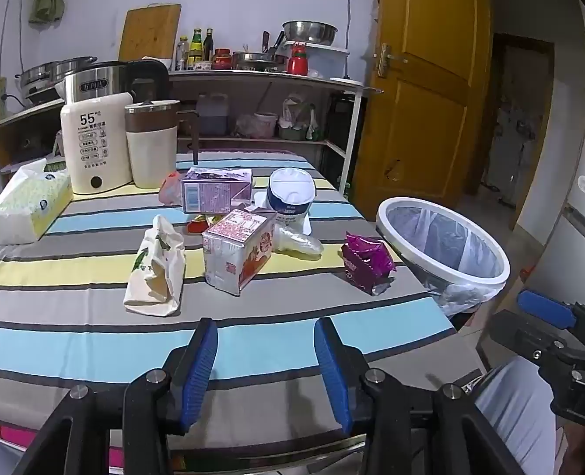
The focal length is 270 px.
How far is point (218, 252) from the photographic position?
0.202 meters

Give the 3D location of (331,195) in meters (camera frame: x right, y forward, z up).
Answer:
(0.064, 0.436, 0.069)

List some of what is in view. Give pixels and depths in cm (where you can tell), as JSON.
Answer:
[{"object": "tissue pack", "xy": [30, 206]}, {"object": "white-rimmed bin", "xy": [443, 246], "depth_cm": 48.1}, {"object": "yellow door", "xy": [423, 78], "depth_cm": 109.2}, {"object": "purple box", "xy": [216, 189], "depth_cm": 25.4}, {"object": "jug", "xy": [152, 144], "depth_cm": 34.5}, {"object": "shelf", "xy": [263, 76], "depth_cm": 91.1}]

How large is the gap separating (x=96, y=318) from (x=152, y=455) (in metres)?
0.180

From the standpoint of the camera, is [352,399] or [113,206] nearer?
[352,399]

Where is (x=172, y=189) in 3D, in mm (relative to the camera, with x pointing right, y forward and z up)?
(-151, 315, 63)

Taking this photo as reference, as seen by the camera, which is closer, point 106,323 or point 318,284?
point 106,323

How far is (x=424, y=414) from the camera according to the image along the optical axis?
2.45 inches

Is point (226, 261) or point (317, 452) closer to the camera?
point (317, 452)

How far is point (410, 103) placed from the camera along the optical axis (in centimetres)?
116.6

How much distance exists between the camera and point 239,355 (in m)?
0.169

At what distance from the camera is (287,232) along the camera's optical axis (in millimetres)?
269

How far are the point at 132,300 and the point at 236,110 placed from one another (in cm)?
137.3

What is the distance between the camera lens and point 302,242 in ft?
0.882

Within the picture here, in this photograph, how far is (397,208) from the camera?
45.6cm

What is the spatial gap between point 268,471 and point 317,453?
0.100ft

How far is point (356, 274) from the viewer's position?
24.3 cm

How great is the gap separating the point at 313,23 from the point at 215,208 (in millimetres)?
1213
